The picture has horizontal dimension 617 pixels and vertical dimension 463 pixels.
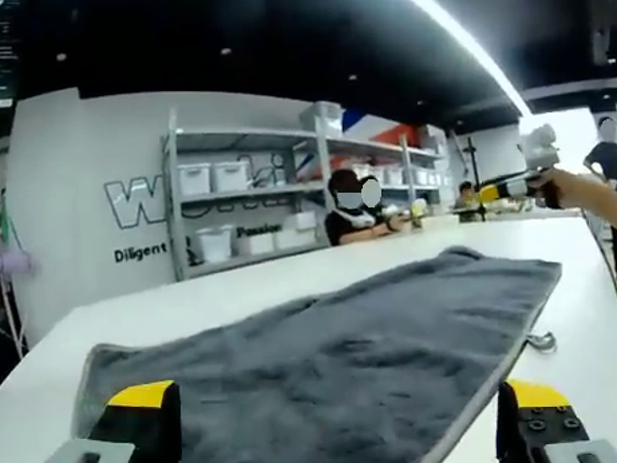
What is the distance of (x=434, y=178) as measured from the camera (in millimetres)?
4168

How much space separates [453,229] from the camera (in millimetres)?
1400

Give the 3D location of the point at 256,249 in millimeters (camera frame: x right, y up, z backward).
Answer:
(-465, -155, -2499)

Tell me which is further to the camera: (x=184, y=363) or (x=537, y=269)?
(x=537, y=269)

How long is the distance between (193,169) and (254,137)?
2.517 ft

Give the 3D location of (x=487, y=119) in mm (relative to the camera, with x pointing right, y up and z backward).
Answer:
(3665, 2486, -4788)

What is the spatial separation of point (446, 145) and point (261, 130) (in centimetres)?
404.1

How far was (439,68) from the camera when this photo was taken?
3135 millimetres

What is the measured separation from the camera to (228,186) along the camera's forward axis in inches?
90.31

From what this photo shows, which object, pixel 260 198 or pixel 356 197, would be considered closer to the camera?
pixel 356 197

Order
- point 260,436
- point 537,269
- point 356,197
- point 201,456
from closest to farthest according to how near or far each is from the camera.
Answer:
point 201,456 → point 260,436 → point 537,269 → point 356,197

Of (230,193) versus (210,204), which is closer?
(230,193)

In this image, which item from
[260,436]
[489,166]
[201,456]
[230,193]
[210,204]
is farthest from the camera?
[489,166]

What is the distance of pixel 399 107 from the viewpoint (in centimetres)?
425.9

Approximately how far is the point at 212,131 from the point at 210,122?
2.372 feet

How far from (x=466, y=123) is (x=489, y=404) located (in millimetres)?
6316

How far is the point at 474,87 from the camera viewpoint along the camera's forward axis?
11.767ft

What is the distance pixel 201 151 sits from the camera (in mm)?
2726

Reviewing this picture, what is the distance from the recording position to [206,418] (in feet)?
0.519

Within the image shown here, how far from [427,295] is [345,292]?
0.416 feet

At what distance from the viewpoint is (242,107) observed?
3.070m

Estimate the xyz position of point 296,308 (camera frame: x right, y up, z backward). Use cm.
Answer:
(-1.8, -10.9, -39.7)

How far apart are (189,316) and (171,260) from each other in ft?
7.555
